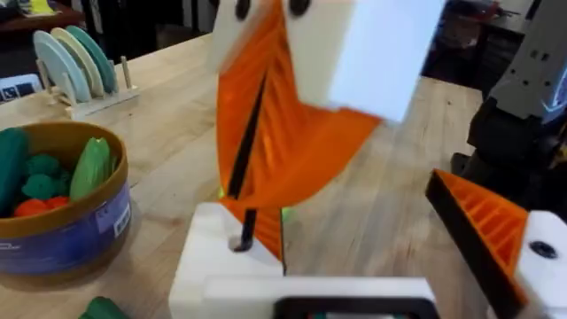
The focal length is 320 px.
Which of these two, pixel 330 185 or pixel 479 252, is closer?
pixel 479 252

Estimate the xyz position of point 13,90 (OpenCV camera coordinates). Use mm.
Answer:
(-1032, -278, 1246)

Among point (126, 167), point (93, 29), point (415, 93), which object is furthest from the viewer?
point (93, 29)

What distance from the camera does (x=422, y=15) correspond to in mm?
97

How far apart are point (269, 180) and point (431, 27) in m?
0.07

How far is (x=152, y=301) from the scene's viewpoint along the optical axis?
0.947 feet

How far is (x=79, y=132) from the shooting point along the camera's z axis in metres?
0.33

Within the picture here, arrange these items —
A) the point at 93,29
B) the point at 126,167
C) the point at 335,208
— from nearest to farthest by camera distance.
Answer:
1. the point at 126,167
2. the point at 335,208
3. the point at 93,29

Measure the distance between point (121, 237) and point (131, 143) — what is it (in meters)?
0.20

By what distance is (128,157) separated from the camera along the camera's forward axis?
449mm

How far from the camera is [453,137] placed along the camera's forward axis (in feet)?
2.01

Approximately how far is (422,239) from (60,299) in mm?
378

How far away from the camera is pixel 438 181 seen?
121mm

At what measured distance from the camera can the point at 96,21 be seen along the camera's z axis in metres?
2.40

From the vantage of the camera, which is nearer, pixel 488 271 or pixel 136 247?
pixel 488 271

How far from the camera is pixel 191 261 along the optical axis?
0.12 m

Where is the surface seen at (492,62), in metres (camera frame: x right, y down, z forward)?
(1.162, -0.553, 1.776)

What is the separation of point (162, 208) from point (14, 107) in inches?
13.69

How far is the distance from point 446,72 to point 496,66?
257 mm

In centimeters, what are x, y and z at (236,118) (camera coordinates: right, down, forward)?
(-2.1, -2.1, 15.1)

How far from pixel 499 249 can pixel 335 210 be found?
325mm

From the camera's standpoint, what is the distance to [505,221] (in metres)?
0.10

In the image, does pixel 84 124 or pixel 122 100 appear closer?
pixel 84 124
